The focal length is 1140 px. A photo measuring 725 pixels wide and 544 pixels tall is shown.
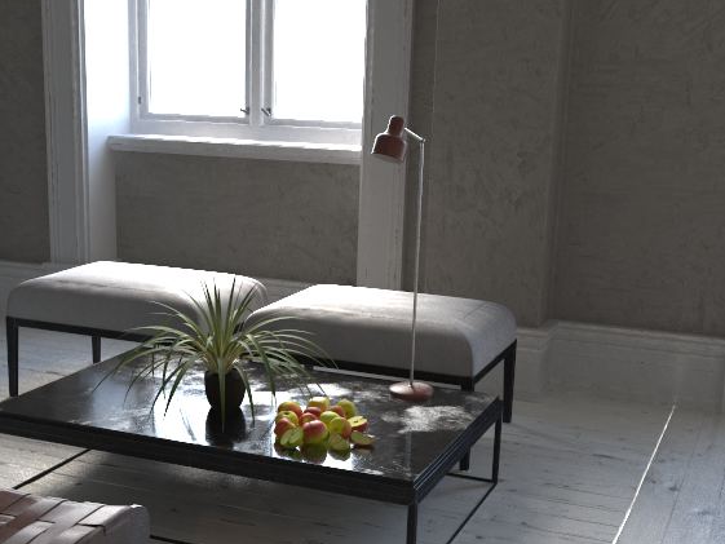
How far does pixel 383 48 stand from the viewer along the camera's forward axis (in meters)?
4.68

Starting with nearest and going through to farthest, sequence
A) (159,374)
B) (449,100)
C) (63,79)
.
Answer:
(159,374) → (449,100) → (63,79)

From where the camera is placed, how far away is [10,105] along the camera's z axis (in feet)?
17.7

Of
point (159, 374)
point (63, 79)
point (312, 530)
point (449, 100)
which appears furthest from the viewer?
point (63, 79)

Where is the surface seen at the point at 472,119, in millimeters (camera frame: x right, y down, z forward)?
(414, -574, 4421)

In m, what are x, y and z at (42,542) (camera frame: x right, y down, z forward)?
(-0.63, 0.53, 2.18)

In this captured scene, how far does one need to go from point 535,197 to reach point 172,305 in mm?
1427

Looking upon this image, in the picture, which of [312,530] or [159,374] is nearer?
[312,530]

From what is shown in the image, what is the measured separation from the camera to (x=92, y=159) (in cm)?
532

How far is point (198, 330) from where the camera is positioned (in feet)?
10.6

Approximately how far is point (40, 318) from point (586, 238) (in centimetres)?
211

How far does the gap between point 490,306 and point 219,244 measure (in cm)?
176

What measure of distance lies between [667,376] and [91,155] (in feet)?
9.01

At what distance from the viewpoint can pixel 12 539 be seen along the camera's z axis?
2201 millimetres

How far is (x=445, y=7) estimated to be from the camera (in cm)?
439

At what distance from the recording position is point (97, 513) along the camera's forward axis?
2.29 m

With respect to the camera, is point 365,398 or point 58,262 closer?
point 365,398

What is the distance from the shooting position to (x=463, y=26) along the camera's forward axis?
4375 mm

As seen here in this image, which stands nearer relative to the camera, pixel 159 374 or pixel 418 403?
pixel 418 403

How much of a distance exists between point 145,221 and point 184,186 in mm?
281

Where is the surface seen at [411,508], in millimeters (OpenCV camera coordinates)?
(120, 577, 2768)

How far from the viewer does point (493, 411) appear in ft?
11.2

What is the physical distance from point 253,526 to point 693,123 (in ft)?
7.50
